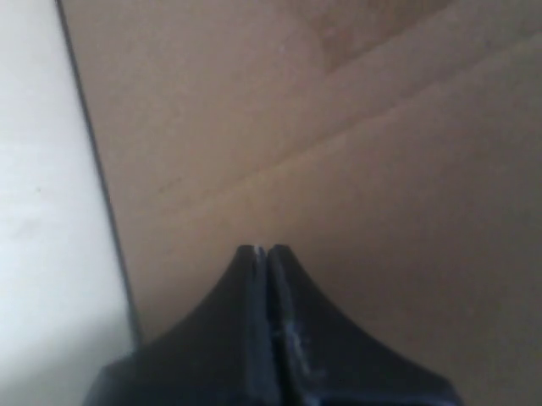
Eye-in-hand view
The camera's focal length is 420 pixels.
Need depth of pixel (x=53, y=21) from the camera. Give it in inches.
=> Estimated at 8.4 in.
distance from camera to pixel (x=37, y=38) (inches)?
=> Somewhere near 8.0 in.
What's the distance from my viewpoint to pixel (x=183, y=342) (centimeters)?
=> It's 6.6 cm away.
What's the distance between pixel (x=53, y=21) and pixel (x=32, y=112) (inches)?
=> About 2.3 in, straight-line.
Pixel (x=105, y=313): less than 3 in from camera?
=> no
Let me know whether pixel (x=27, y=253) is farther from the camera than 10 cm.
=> yes
